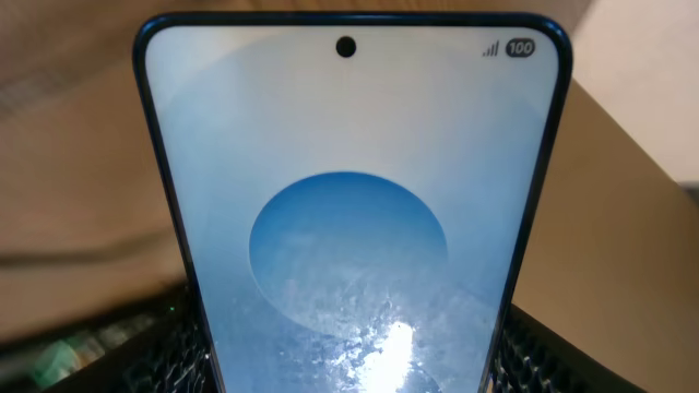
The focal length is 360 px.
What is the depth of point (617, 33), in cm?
57.6
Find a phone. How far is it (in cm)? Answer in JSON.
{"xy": [353, 127], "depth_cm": 6.5}
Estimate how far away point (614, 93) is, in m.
0.707
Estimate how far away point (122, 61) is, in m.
0.163
